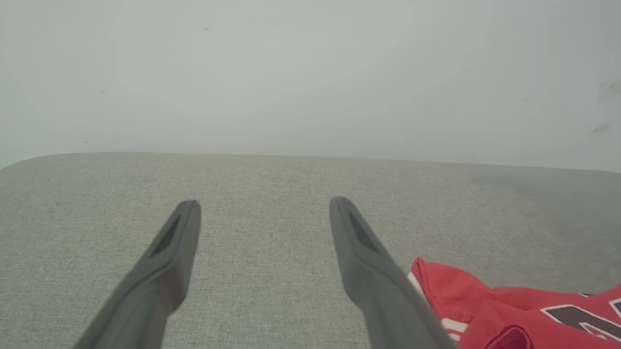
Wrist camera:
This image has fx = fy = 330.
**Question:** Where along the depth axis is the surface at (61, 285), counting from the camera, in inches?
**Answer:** 9.9 inches

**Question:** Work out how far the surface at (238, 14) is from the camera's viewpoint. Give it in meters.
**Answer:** 0.565 meters

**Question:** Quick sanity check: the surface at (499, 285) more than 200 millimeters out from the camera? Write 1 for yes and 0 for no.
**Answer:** 1

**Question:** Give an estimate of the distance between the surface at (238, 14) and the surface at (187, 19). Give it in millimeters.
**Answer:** 91 millimeters

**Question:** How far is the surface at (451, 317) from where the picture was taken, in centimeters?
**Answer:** 24.9 centimeters

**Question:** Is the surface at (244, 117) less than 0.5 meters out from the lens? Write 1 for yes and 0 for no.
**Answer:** 0

